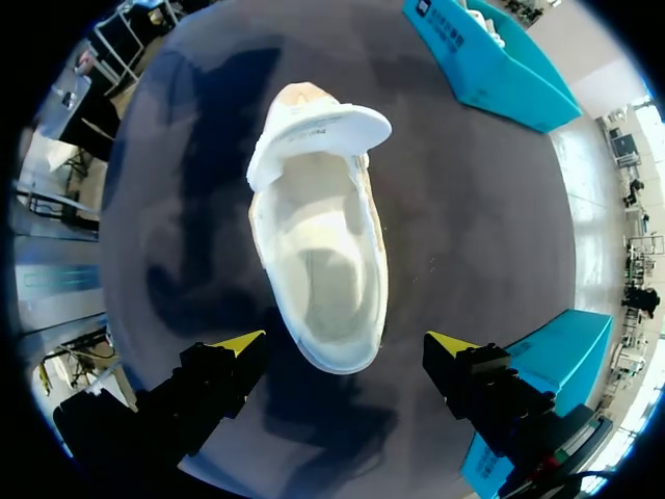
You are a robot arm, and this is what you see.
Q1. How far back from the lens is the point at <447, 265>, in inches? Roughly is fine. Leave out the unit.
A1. 10

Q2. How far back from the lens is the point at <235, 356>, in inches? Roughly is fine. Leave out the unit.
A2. 3

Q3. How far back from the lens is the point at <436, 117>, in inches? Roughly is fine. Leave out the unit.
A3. 10

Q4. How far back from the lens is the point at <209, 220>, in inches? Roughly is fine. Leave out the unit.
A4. 9

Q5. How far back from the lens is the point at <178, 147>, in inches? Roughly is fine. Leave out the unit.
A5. 8

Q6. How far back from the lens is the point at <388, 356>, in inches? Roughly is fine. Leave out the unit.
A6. 10

